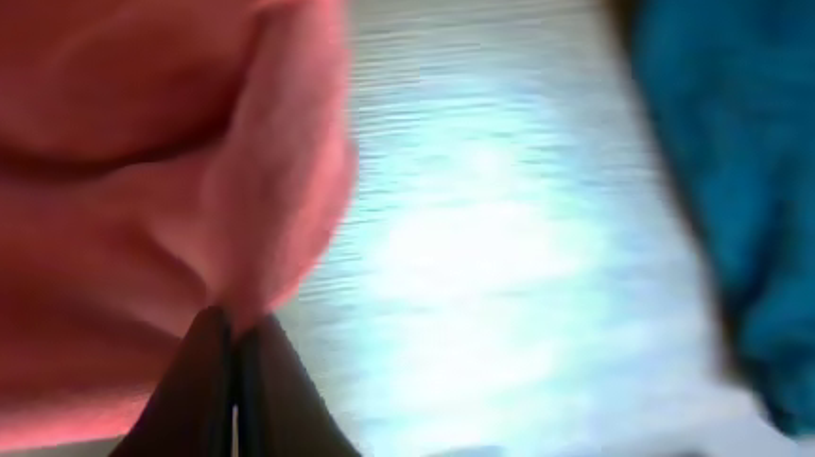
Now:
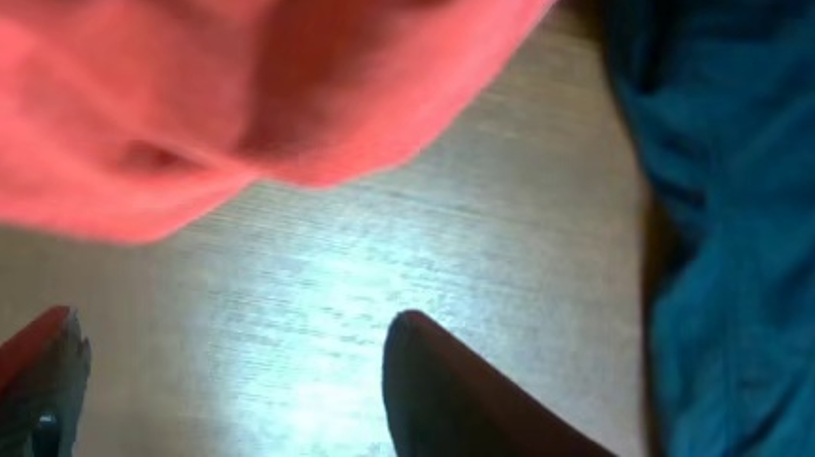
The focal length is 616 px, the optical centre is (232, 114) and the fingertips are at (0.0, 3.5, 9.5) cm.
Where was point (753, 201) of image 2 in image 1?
out of view
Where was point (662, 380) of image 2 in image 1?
[671, 144]
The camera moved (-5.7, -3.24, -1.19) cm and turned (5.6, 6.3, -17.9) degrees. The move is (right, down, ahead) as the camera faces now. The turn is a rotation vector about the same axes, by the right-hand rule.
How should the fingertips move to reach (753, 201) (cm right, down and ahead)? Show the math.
In image 1: out of view, so can't triangulate
Depth ≈ 23.1 cm
Right of the camera ≈ 19.8 cm
Down from the camera ≈ 3.3 cm
Offset = (right, down, depth) - fingertips = (19.8, 3.3, 23.1) - (0.0, 3.5, 9.5) = (19.8, -0.2, 13.6) cm
Would closing now pinch that exact spot? no
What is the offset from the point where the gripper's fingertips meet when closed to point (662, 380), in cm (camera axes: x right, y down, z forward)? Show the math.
In image 1: (671, 144)
Lens distortion: small
Corrected for the turn = (671, 144) rotated by (-5.6, -6.3, 17.9) degrees = (547, 318)
Shift in x = 547 - 662 = -115 px
Pixels from centre = 547 - 232 = 315 px
Depth = (focal length · move right - pixels from centre · move ahead) / shift = (616 · (-5.7) - 315 · (-1.19)) / (-115) = (-3511.2 - (-374.85)) / (-115) = -3136.35 / (-115) = 27.3 cm
Right of the camera ≈ 19.3 cm
Down from the camera ≈ 12.0 cm
Offset = (right, down, depth) - fingertips = (19.3, 12.0, 27.3) - (0.0, 3.5, 9.5) = (19.3, 8.5, 17.8) cm
Would closing now pinch that exact spot? no
